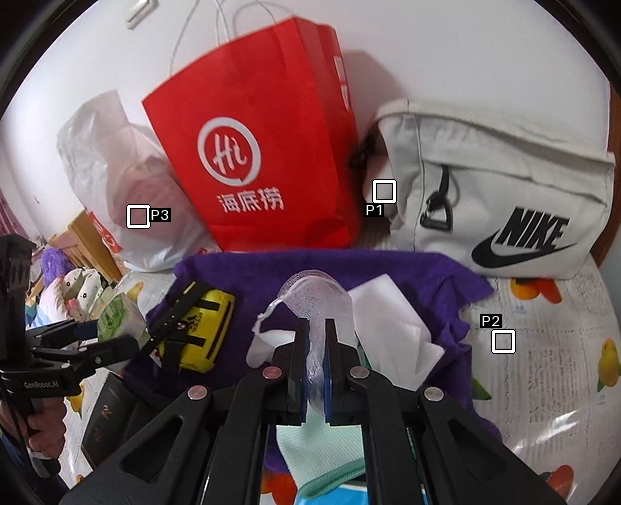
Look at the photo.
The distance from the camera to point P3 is 279 mm.
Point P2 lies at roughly 172 mm from the camera.
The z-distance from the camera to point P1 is 243 mm.
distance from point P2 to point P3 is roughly 483 mm
